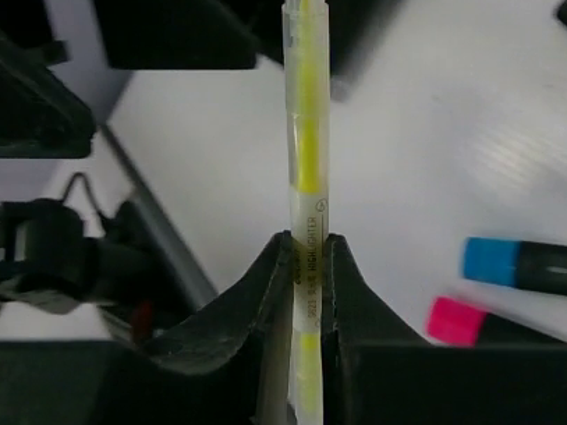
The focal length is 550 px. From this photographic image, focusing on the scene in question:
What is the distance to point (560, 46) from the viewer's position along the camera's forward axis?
0.31 metres

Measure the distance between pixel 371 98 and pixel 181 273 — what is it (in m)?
0.24

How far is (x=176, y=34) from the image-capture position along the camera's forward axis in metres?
0.22

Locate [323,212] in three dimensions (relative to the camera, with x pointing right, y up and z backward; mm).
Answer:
(10, 0, -133)

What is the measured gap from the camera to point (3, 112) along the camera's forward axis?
5.72 inches

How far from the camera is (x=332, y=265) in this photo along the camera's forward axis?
116mm

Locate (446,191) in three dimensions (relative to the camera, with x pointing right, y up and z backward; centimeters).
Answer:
(10.6, 1.4, -34.9)

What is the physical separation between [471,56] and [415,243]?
0.13m

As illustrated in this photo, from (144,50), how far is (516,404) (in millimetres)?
223

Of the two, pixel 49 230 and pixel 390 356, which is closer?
pixel 390 356

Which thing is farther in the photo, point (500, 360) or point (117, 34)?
point (117, 34)

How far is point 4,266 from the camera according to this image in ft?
1.46

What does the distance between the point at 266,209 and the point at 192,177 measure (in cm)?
12.2

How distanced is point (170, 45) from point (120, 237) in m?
0.42

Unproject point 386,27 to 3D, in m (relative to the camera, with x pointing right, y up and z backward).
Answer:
(0.081, 0.146, -0.417)

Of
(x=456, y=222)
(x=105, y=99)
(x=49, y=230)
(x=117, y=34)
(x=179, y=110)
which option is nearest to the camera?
(x=117, y=34)

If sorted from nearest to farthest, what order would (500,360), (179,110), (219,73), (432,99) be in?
1. (500,360)
2. (432,99)
3. (219,73)
4. (179,110)

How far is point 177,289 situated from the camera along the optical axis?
1.710 ft

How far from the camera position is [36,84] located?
0.14m

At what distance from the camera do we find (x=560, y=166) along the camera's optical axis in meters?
0.30

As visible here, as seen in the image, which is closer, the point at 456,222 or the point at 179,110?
the point at 456,222

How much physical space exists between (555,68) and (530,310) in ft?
0.47

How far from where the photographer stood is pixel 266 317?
3.57 inches
